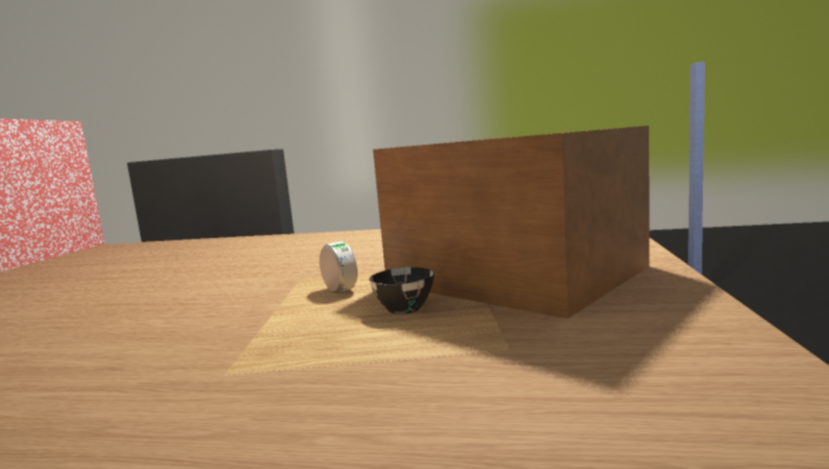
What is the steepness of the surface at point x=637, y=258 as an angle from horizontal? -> 90°
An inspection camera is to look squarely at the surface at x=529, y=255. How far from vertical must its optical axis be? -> 90°
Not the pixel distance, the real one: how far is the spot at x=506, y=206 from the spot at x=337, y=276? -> 31.2 cm
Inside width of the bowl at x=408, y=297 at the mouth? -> 9.4 cm
